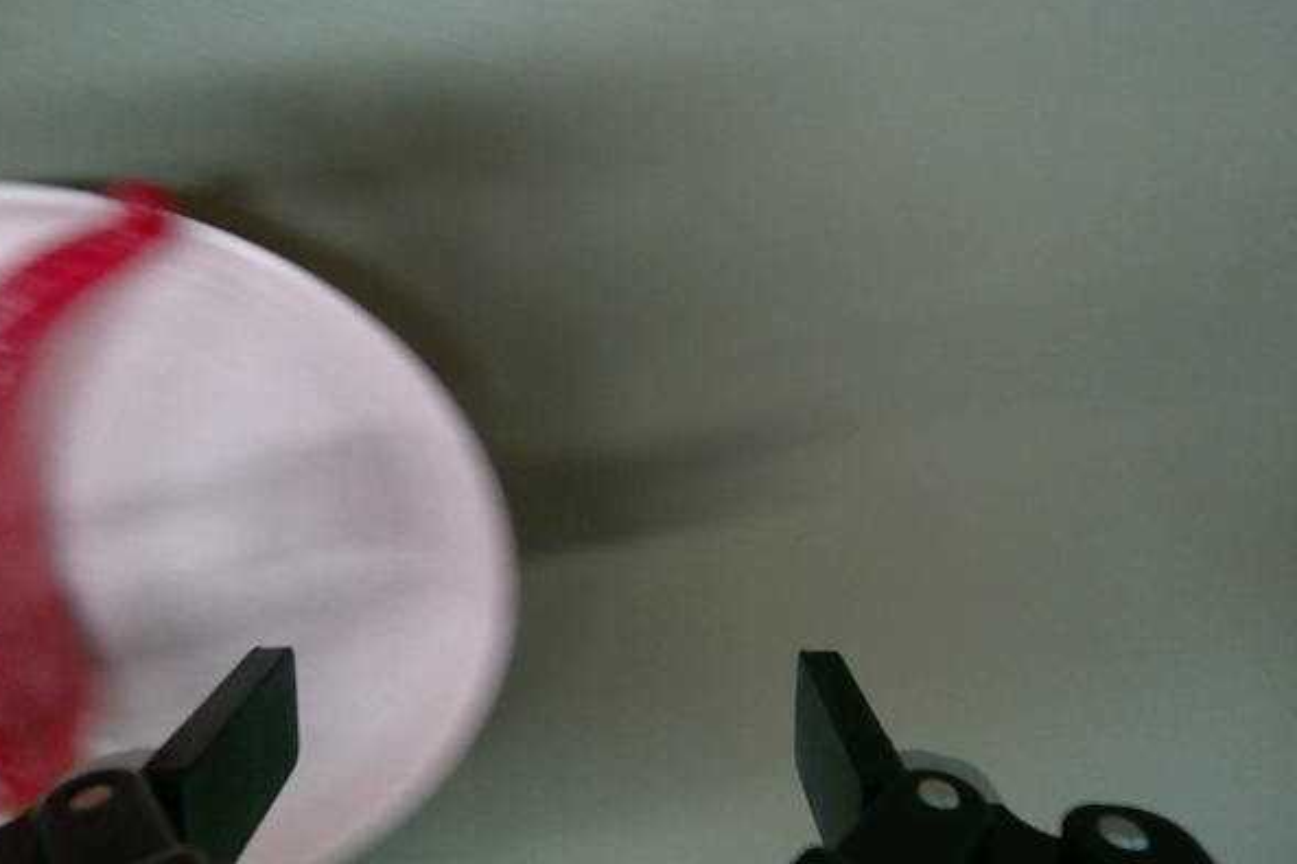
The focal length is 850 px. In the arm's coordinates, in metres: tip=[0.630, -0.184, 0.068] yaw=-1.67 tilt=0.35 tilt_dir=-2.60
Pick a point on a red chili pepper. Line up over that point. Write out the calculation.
Red chili pepper: pixel (1, 668)
Where the gripper would land: (505, 474)
Gap right in the picture ≈ -0.128 m
Gap up in the picture ≈ -0.029 m
Picture right, in the arm's axes = (cos(yaw), sin(yaw)) = (cos(-1.67), sin(-1.67)) = (-0.099, -0.995)
Picture up, in the arm's axes = (-sin(yaw), cos(yaw)) = (0.995, -0.099)
Move = gap right × picture right + gap up × picture up = -0.128 × (-0.099, -0.995) + (-0.029) × (0.995, -0.099) = (-0.016, 0.130) m
Target = tip + move = (0.630, -0.184) + (-0.016, 0.130) = (0.614, -0.054) m
Distance to move = √((-0.016)² + 0.130²) = 0.131 m
Lined up before moving (within 0.02 m)? 0.131 ≥ 0.02, so no
